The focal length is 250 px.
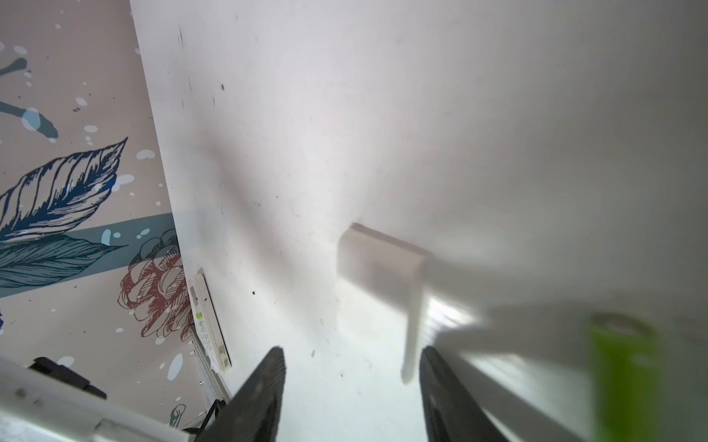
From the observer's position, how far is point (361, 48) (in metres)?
0.087

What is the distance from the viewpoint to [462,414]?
63mm

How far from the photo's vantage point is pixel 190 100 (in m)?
0.247

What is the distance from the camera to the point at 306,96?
11.4 centimetres

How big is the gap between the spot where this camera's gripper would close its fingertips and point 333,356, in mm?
63

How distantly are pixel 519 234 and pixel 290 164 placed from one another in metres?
0.109

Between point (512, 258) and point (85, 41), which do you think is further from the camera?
point (85, 41)

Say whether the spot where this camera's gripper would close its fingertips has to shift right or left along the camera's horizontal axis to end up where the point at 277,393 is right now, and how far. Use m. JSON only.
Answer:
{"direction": "left", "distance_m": 0.025}

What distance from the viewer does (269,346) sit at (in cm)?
22.7

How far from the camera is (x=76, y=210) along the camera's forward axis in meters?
0.424

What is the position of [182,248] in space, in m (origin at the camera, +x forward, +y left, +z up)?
(0.452, 0.311, -0.053)

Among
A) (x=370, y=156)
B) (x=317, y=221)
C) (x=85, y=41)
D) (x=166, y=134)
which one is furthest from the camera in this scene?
(x=85, y=41)

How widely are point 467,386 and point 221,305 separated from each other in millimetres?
331

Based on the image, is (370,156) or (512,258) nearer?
(512,258)

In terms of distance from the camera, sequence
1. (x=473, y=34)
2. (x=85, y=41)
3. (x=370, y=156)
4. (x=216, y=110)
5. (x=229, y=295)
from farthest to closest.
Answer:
(x=85, y=41) > (x=229, y=295) > (x=216, y=110) > (x=370, y=156) > (x=473, y=34)

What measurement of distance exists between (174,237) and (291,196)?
0.531 m

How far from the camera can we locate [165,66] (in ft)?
0.958

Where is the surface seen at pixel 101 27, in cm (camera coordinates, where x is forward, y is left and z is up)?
(39.2, 39.7, 28.2)

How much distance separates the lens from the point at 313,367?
0.563 feet

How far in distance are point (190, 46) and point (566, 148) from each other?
27.7 centimetres

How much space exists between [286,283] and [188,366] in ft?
2.195

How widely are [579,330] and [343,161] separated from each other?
9.0cm

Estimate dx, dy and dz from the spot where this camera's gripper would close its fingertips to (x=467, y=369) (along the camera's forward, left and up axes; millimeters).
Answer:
(-7, -41, 0)

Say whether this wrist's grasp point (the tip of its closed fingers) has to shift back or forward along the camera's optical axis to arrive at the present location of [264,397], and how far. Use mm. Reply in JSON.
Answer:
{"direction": "back", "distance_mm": 21}

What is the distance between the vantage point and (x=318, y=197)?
12.4cm

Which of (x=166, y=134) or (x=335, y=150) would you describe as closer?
(x=335, y=150)

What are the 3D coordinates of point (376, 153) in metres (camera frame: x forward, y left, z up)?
(0.093, -0.009, 0.022)
